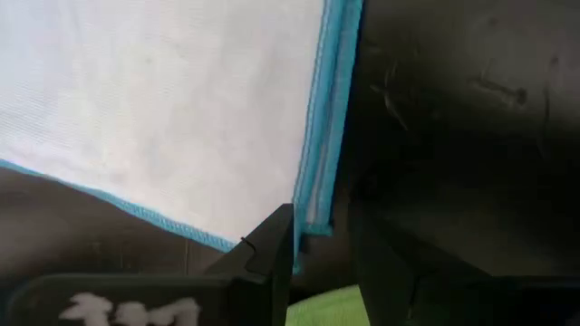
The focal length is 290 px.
Input: For point (x=451, y=71) and point (x=190, y=159), whose distance to the camera is larger?
(1) point (x=190, y=159) (2) point (x=451, y=71)
Output: (1)
Input: Of point (x=217, y=176) and point (x=416, y=173), which has the smaller depth?
(1) point (x=416, y=173) (2) point (x=217, y=176)
Output: (1)
Input: What's nearer the camera in this picture, point (x=225, y=210) or point (x=19, y=152)?
(1) point (x=19, y=152) (2) point (x=225, y=210)
Output: (2)
Input: what's the real distance point (x=396, y=298) to point (x=225, y=210)
(1) 183 millimetres (2) 19 millimetres (3) 86 millimetres (4) 41 millimetres
Output: (3)
Input: Report the depth value at point (x=396, y=298).
(1) 7 millimetres (2) 14 millimetres (3) 31 millimetres (4) 66 millimetres
Output: (4)
Input: Work out how far point (x=451, y=71) is from point (x=19, y=152).
(1) 146 millimetres (2) 213 millimetres
Output: (2)
